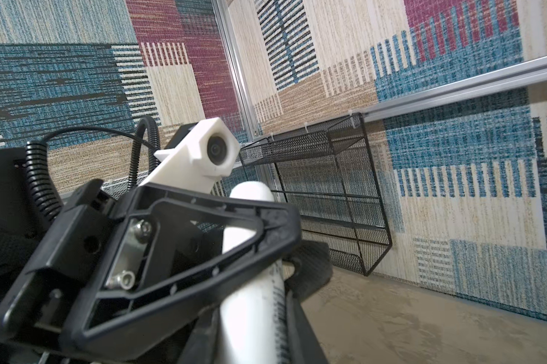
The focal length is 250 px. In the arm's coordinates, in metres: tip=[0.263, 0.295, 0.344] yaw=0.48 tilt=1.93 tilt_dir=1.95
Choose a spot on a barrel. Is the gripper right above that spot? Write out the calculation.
Barrel: at (248, 321)
Where the gripper would land: (249, 317)
Gap right in the image ≈ 0.002 m
Gap up in the image ≈ -0.017 m
Image right, in the arm's axes = (cos(yaw), sin(yaw)) = (cos(0.48), sin(0.48)) = (0.887, 0.462)
Image up, in the arm's axes = (-sin(yaw), cos(yaw)) = (-0.462, 0.887)
Move = gap right × image right + gap up × image up = 0.002 × (0.887, 0.462) + (-0.017) × (-0.462, 0.887) = (0.010, -0.014) m
Goal = tip + move = (0.263, 0.295) + (0.010, -0.014) = (0.273, 0.281) m
Length of the move = √(0.010² + (-0.014)²) = 0.017 m
Lined up (within 0.02 m)? 0.017 < 0.02, so yes
